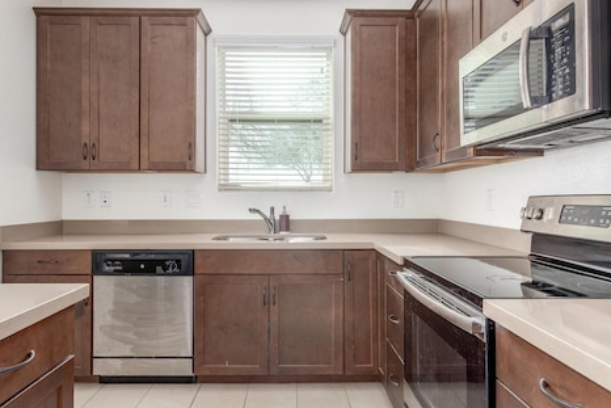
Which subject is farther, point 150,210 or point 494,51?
point 150,210

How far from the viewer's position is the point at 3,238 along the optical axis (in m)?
2.68

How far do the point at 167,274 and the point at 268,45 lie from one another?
1.74 m

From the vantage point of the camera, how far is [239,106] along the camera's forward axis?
3.42m

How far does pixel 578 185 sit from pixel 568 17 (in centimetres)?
84

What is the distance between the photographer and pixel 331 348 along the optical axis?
9.33 ft

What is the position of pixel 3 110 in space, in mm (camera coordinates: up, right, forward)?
(529, -1718, 2671)

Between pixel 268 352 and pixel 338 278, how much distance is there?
1.96 ft

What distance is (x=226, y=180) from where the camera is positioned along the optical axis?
3.40m

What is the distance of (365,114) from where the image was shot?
3.06 meters

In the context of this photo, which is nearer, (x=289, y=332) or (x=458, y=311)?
(x=458, y=311)

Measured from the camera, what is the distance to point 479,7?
1.97 meters

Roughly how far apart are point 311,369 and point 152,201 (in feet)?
5.19

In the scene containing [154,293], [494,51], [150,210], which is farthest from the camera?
[150,210]

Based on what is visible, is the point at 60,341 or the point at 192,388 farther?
the point at 192,388

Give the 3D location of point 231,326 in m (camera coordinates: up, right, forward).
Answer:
(-0.72, -0.44, 2.81)

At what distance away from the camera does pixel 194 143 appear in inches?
121

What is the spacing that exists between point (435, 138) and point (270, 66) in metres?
1.41

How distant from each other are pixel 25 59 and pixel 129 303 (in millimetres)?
1640

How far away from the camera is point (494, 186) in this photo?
260cm

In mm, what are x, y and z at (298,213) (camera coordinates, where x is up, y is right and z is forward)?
(-65, -53, 3421)

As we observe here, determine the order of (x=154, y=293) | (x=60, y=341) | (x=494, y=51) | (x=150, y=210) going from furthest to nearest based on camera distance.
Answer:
1. (x=150, y=210)
2. (x=154, y=293)
3. (x=494, y=51)
4. (x=60, y=341)

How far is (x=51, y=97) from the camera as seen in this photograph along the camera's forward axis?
9.89ft
